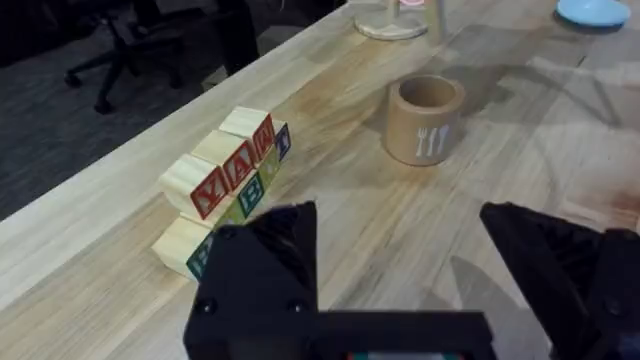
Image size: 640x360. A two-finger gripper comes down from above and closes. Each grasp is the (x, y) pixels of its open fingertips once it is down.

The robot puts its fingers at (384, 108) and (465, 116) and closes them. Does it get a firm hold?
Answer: Yes

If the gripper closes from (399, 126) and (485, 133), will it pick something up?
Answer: No

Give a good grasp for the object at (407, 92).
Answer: [[376, 117], [471, 128]]

